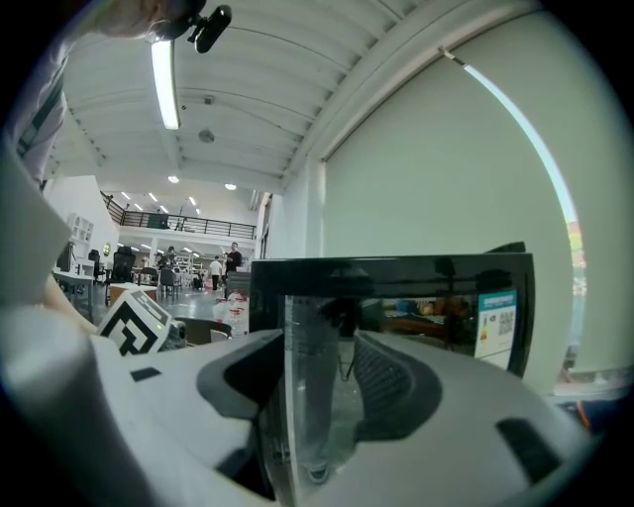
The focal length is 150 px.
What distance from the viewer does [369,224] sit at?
3.549 ft

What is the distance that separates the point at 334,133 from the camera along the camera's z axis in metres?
1.39

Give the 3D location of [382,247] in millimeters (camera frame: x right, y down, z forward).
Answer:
(437, -55, 955)

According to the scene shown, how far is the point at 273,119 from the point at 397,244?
1984mm

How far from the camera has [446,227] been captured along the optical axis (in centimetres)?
60.1

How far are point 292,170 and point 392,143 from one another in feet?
5.51

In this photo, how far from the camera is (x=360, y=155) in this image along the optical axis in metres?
1.20

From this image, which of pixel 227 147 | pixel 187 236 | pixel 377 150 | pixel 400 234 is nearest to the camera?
pixel 400 234

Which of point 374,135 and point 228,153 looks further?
point 228,153

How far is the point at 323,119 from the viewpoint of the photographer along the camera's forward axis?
131.4 cm

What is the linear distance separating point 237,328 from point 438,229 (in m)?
2.18

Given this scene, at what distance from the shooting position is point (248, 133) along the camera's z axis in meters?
1.57

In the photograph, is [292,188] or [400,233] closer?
[400,233]

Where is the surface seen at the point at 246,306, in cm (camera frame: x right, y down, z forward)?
(-96.1, 68.9, 183.7)

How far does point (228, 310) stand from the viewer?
1.69 metres

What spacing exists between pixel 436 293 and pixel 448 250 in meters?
0.71

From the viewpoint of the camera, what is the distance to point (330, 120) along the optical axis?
1298 millimetres
